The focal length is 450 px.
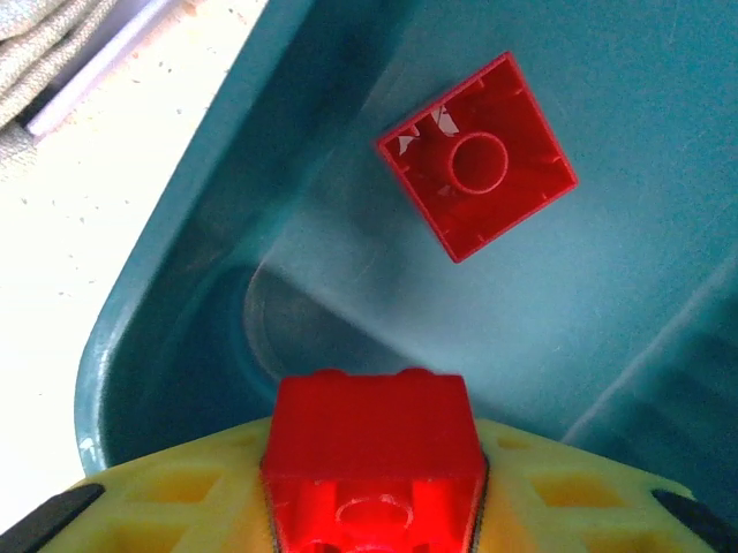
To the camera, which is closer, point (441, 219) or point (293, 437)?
point (293, 437)

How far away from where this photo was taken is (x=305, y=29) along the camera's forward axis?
0.241ft

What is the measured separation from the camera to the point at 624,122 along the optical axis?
13.3cm

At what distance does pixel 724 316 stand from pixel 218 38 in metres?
0.177

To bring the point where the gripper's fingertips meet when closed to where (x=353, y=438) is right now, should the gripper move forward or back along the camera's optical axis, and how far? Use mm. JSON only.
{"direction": "back", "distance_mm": 23}

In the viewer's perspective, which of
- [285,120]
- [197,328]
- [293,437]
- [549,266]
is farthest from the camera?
[549,266]

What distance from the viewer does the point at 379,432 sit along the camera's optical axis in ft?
0.235

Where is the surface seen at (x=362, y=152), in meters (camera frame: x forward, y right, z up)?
(0.131, -0.002, 0.036)

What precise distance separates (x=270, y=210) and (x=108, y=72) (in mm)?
53

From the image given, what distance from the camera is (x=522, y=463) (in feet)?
0.227

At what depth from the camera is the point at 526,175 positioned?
104 mm

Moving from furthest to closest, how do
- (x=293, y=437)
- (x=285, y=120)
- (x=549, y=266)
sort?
(x=549, y=266) → (x=285, y=120) → (x=293, y=437)

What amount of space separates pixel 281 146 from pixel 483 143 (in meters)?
0.047

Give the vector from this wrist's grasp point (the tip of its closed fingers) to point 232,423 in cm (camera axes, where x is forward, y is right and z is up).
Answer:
(3.7, -4.1, -0.9)

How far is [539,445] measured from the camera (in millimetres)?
76

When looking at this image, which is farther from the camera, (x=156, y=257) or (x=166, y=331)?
(x=166, y=331)

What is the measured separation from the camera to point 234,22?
0.403 ft

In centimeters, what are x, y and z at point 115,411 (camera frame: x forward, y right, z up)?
(8.7, -4.9, -2.6)

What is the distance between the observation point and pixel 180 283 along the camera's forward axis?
0.309 feet

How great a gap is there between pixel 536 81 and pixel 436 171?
0.051 meters

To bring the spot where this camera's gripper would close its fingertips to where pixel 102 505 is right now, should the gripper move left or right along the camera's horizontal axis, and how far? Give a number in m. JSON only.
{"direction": "left", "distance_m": 0.036}

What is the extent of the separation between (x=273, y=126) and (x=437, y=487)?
73 mm

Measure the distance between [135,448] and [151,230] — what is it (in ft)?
0.158

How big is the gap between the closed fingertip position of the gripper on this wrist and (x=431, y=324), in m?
0.061

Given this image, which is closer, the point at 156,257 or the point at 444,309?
the point at 156,257

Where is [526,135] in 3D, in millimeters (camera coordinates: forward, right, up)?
(98, 34, 31)

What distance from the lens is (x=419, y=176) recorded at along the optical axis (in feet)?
0.389
